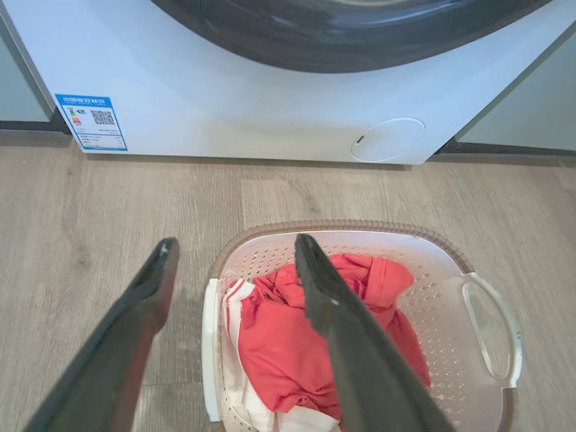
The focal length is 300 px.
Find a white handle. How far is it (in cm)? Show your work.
Location: (508, 380)
Endpoints: (478, 276), (516, 386)
Size in pixels = √((516 - 478)² + (386 - 276)²) = 116 px
True size ≈ 10.6 cm
Depth = focal length · true size / size in pixels = 300 · 10.6 / 116 = 27.4 cm
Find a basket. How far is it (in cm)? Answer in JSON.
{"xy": [474, 393], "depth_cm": 29.2}
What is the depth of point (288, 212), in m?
0.50
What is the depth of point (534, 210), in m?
0.58
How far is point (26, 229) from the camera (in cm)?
43.5
